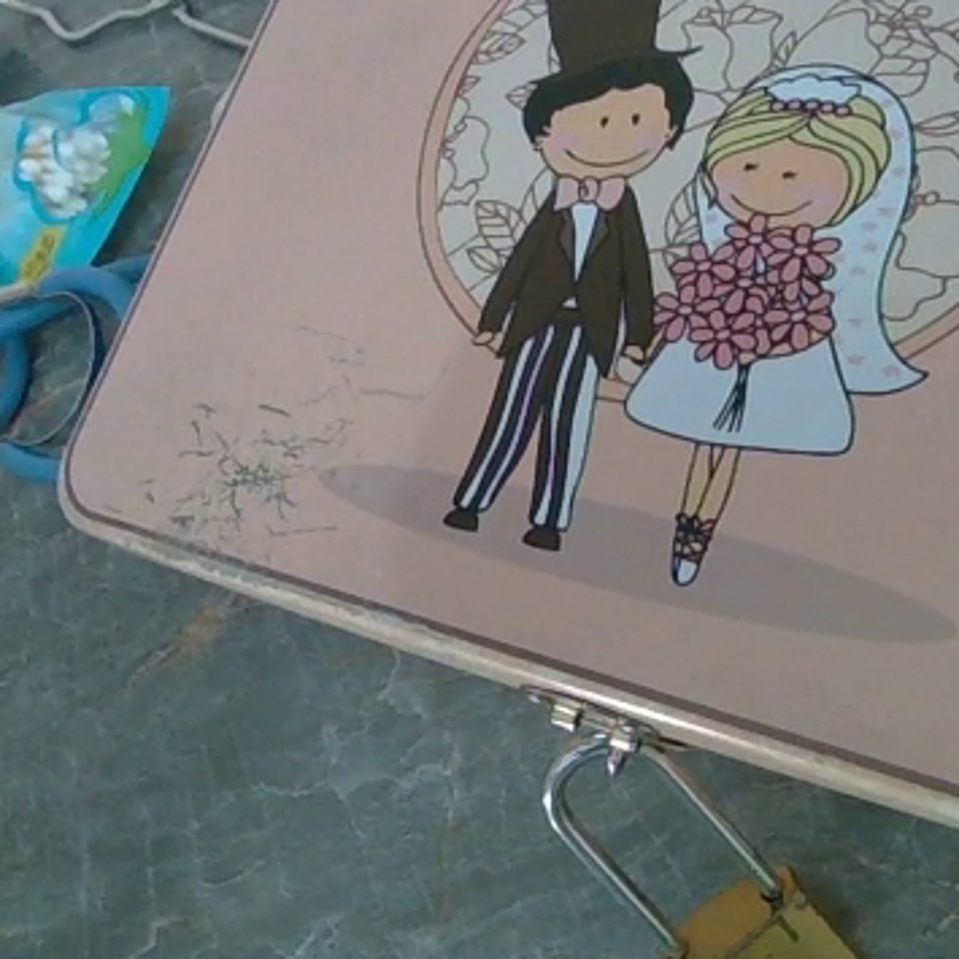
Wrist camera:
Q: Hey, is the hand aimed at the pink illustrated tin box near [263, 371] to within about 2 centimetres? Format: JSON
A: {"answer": false}
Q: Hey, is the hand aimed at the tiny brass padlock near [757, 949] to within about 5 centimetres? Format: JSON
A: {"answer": false}
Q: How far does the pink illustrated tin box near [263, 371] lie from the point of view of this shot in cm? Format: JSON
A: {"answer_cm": 20.7}
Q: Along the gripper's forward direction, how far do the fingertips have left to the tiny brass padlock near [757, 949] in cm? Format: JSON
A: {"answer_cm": 5.0}
